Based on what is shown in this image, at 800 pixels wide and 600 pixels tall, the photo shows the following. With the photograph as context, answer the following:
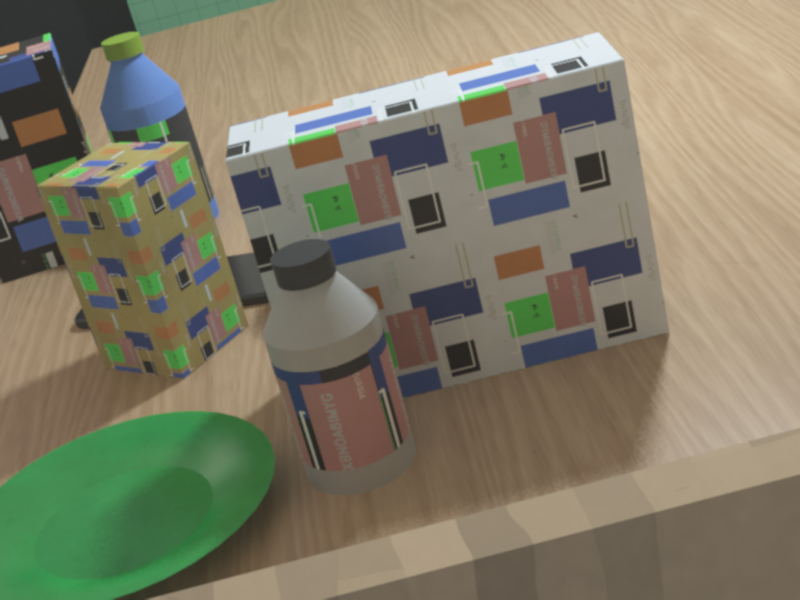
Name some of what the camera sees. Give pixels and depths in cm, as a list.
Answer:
- box (470, 209): 69.8 cm

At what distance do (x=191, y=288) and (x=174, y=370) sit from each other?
53mm

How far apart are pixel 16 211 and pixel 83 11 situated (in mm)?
1761

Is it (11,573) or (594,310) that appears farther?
(594,310)

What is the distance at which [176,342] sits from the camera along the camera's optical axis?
82.1 cm

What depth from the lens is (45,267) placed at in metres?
1.058

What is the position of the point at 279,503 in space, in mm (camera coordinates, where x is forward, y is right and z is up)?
(678, -62, -104)

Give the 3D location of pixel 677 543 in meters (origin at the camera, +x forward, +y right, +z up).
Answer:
(0.348, 0.073, -0.064)

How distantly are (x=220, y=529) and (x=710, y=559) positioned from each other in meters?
0.342

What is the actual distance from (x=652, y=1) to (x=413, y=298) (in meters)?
0.735

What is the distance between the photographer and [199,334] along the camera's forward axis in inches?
32.99

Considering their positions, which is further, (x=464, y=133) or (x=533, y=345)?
(x=533, y=345)

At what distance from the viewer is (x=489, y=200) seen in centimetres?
69.7

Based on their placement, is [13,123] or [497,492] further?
[13,123]

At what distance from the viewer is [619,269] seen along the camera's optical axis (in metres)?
0.720

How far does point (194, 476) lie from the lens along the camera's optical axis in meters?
0.714

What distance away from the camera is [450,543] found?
352mm

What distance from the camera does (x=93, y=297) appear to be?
83.7cm
